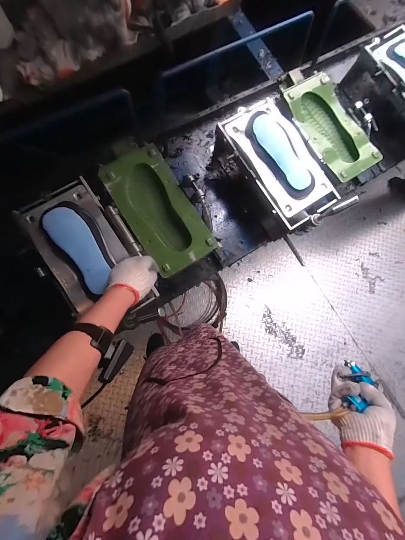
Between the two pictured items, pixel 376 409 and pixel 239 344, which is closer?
pixel 376 409

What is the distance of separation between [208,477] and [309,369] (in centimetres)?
150.8

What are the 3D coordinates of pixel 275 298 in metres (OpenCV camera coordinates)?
(0.456, 0.174, 1.543)

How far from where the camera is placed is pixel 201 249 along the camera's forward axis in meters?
0.642

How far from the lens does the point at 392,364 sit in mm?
1617

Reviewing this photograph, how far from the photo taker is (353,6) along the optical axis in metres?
1.374

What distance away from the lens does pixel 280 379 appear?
1.463 m

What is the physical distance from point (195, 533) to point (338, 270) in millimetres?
1739

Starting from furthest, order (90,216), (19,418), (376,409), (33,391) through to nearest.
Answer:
(90,216)
(376,409)
(33,391)
(19,418)

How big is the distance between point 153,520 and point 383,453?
0.406 m

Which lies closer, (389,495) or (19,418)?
(19,418)

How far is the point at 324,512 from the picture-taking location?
17.9 cm

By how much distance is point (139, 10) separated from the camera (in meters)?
0.671

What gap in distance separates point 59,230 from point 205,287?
992 mm

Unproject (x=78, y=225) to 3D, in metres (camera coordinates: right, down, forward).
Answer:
(-0.295, -0.105, 0.590)

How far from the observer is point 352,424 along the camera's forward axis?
414 millimetres

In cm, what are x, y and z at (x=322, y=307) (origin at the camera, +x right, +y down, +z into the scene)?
(75.8, 23.9, 156.6)

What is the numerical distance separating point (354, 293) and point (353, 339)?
29.5cm

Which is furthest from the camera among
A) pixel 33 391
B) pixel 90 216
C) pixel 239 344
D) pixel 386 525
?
pixel 239 344

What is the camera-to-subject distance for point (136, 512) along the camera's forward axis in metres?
0.159

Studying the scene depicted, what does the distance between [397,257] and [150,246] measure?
1902 millimetres

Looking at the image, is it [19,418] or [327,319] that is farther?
[327,319]

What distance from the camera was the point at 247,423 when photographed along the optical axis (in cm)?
25.0
